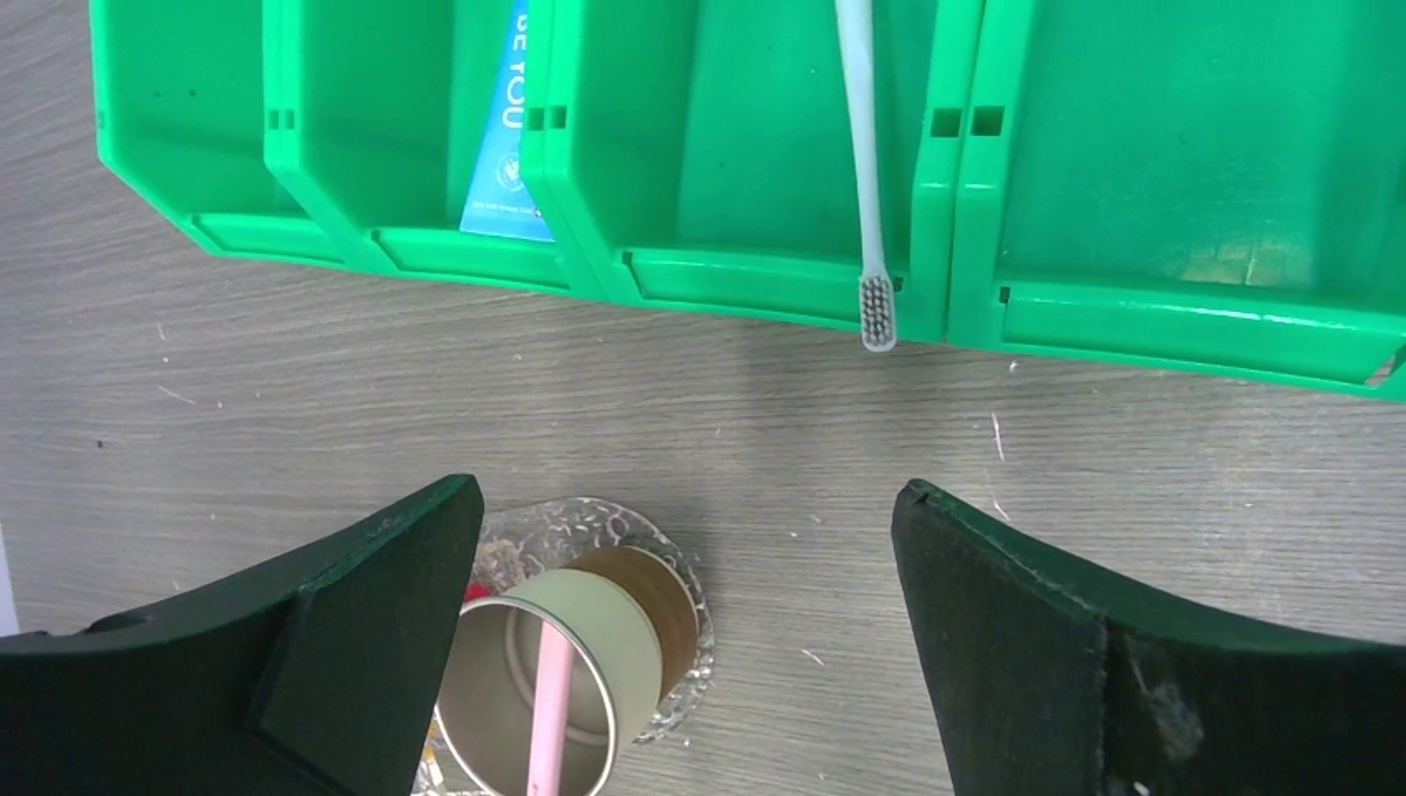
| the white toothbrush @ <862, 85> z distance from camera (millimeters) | 219 |
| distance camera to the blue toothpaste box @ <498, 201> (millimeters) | 270 |
